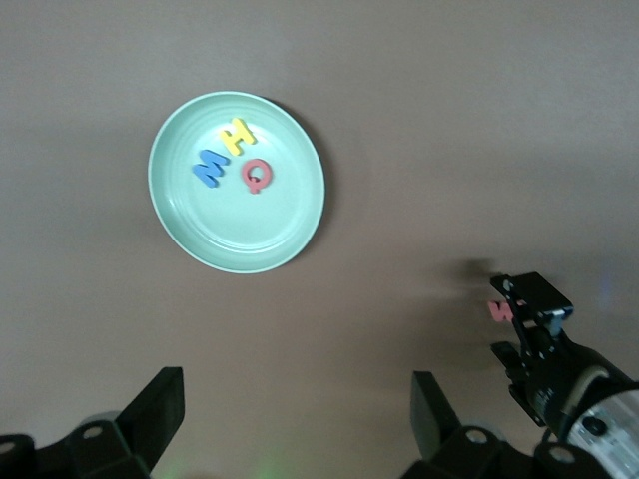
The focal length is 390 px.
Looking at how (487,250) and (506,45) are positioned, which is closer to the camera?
(506,45)

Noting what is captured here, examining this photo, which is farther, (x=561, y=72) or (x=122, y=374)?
(x=122, y=374)

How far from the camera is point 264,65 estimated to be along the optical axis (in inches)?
15.88

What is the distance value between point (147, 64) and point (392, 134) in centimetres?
27.7

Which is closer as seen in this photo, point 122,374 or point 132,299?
point 132,299

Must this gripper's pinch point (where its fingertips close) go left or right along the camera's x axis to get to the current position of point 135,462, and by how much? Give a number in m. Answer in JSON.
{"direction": "left", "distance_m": 0.031}

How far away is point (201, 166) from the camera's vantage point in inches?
17.20

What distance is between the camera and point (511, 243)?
0.429m

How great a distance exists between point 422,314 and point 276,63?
330 mm

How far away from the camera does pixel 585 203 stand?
405 mm

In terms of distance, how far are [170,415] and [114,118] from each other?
1.352 ft

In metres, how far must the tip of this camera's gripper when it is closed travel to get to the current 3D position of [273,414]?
0.429

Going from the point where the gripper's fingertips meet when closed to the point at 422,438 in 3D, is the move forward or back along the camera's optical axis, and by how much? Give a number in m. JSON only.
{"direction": "back", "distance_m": 0.032}

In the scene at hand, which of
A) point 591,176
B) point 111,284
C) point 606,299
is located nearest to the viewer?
point 591,176

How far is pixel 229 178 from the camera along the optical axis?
44.2cm

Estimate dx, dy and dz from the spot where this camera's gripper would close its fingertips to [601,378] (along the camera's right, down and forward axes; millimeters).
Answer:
(230, 44, 137)

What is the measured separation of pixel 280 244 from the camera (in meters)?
0.450

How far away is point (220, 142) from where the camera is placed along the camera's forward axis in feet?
1.410

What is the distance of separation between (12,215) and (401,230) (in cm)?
49.8

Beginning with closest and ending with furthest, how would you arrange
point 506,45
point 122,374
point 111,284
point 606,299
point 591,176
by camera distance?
point 506,45, point 591,176, point 606,299, point 111,284, point 122,374

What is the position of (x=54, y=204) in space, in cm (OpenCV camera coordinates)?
(-34.1, -5.1, 48.7)

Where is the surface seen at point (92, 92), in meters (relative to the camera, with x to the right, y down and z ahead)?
(-0.262, -0.172, 0.436)

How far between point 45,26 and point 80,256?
270 millimetres

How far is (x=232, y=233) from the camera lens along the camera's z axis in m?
0.461

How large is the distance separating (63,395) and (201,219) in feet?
1.274

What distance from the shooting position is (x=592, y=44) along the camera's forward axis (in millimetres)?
360

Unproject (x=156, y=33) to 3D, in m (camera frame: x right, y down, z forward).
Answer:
(-0.177, -0.223, 0.407)
